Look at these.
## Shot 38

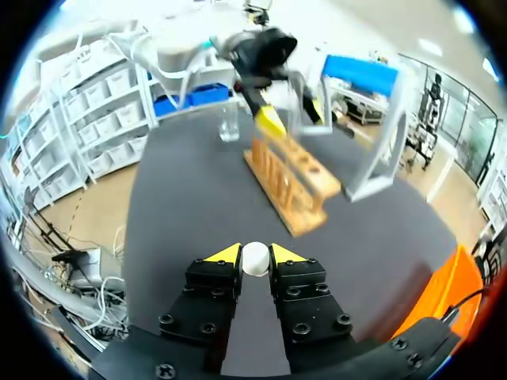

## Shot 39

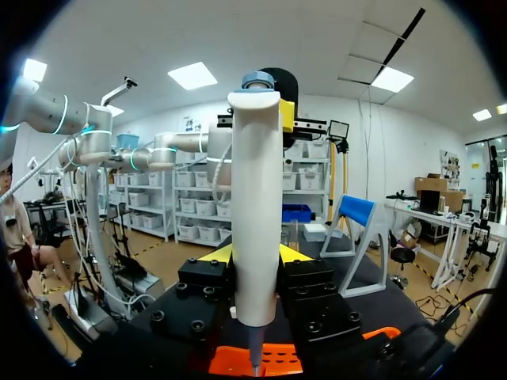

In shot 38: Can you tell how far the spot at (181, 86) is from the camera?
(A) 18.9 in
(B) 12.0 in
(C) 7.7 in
(B) 12.0 in
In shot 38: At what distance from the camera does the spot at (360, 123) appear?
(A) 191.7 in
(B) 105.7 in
(B) 105.7 in
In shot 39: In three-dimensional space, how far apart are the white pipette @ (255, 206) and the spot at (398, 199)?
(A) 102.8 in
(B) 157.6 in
(A) 102.8 in
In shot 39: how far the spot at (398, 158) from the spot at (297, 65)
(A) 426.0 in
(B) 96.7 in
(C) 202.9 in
(B) 96.7 in
